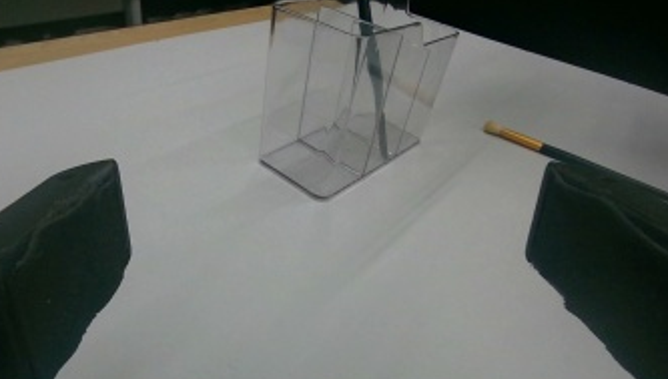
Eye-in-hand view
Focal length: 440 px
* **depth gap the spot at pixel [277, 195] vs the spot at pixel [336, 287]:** 4.9 cm.
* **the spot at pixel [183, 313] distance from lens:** 18.7 cm.
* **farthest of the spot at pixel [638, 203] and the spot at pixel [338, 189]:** The spot at pixel [338, 189].
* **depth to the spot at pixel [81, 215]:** 7.0 cm.
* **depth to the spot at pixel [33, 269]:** 5.9 cm.
